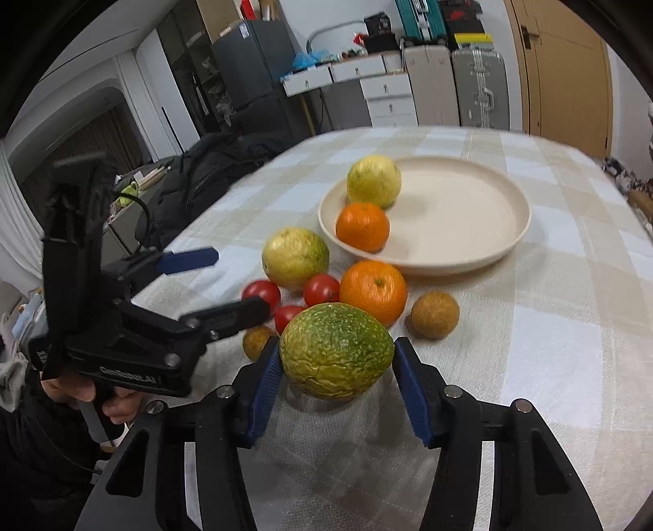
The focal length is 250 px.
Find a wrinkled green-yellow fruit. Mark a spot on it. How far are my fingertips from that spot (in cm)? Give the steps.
Where the fingertips would meet: pixel (339, 351), depth ≈ 12.9 cm
Wrinkled green-yellow fruit: pixel (336, 350), depth ≈ 9.5 cm
Forward = object depth − fingertip depth = 9.5 − 12.9 = -3.4 cm
Right of the fingertips ≈ -0.2 cm
Down from the fingertips ≈ -1.0 cm
Straight-line distance = √(forward² + right² + down²) = √((-3.4)² + (-0.2)² + (-1.0)²) = 3.5 cm
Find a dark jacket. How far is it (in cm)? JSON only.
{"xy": [212, 172], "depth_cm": 67.1}
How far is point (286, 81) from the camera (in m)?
1.521
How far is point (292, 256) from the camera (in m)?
0.165
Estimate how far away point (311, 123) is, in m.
2.017
